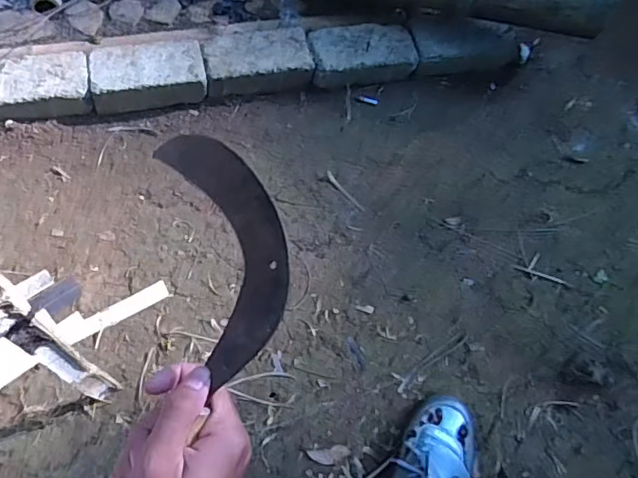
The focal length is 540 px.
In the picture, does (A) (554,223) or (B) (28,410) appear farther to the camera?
(A) (554,223)

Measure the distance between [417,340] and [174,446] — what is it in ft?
2.079

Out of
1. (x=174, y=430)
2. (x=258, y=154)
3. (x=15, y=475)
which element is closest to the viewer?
(x=174, y=430)

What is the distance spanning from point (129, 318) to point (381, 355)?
15.39 inches

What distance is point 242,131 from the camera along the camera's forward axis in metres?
0.996

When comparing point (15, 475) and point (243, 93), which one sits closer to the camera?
point (15, 475)

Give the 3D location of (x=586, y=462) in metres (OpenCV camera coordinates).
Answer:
(0.361, 0.308, 0.844)

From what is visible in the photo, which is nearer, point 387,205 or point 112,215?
point 112,215

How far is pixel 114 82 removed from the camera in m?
0.897

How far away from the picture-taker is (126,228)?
876 millimetres

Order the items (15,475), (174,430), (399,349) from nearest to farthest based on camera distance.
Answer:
(174,430), (15,475), (399,349)

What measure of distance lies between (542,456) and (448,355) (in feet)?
0.570

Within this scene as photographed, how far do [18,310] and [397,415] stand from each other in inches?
23.47

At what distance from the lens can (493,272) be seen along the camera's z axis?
965 mm

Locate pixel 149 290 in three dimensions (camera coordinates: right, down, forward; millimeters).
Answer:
(-273, 82, 834)

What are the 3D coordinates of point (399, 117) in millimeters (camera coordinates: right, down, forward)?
(150, -238, 1068)

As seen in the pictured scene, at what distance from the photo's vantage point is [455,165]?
1.049 meters

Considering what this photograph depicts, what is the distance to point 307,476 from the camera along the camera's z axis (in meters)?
0.761

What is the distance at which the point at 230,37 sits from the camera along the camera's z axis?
0.999 meters

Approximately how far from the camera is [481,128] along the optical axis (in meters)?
1.104

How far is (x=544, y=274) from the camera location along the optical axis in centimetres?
97.9

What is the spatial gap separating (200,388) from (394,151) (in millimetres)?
793

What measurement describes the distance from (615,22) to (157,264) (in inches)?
43.64
